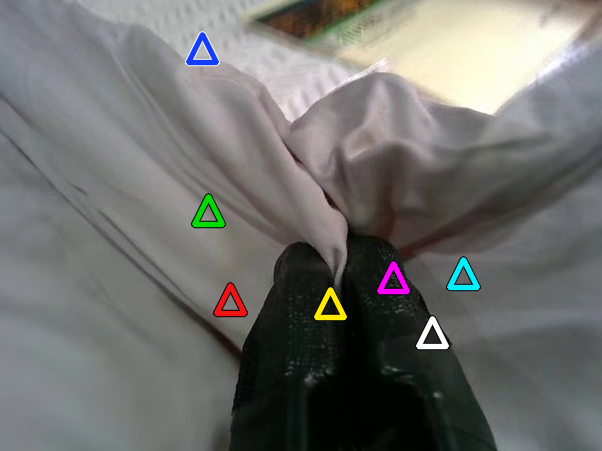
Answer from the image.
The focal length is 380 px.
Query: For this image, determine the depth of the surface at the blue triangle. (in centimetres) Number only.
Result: 39.6
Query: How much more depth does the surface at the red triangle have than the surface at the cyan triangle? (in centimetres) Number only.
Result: 2.2
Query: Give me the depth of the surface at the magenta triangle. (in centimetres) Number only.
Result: 6.9
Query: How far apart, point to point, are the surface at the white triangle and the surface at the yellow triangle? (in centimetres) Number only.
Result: 1.7
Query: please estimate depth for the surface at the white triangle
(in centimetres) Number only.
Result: 6.0
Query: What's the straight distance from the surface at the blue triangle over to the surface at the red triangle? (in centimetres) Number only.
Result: 36.3
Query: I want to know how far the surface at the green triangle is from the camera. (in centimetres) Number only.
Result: 12.3
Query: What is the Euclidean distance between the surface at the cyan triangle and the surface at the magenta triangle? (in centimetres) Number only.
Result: 2.8
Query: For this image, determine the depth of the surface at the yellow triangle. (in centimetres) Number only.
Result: 6.6
